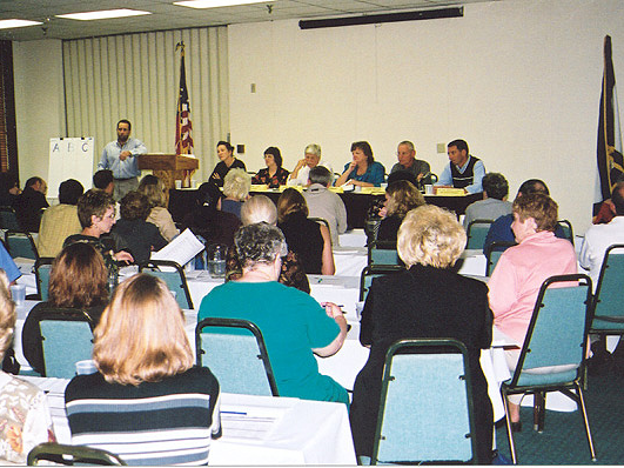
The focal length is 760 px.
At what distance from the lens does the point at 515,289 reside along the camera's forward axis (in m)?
3.73

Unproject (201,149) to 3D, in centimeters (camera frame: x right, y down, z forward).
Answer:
(-179, -136, 1237)

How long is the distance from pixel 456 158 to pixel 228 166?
3254mm

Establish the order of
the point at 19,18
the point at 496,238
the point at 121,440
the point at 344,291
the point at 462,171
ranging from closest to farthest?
1. the point at 121,440
2. the point at 344,291
3. the point at 496,238
4. the point at 462,171
5. the point at 19,18

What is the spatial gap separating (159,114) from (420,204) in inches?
322

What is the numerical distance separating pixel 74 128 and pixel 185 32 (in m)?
3.06

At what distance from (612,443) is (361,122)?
777 centimetres

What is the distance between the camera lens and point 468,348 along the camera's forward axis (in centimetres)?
276

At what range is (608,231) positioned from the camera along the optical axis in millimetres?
4975

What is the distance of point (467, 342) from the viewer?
9.05 feet

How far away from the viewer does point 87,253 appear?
3174 millimetres

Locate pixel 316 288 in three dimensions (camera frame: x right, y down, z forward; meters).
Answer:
(0.03, 0.32, 4.43)

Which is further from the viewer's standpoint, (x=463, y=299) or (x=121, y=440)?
(x=463, y=299)

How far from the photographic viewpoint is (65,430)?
2.37 meters

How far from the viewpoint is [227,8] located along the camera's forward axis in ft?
34.1

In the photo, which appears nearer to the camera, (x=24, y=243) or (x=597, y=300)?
(x=597, y=300)

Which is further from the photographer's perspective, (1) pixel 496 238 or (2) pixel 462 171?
(2) pixel 462 171

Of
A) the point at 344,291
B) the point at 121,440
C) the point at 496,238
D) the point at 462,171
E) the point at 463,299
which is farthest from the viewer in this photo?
the point at 462,171

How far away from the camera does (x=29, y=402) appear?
1.96 m

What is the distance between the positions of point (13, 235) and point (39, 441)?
479 cm

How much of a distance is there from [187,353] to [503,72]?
898 centimetres

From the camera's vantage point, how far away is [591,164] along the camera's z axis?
984cm

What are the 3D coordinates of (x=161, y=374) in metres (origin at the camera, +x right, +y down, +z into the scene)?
(-0.39, 0.37, 1.99)
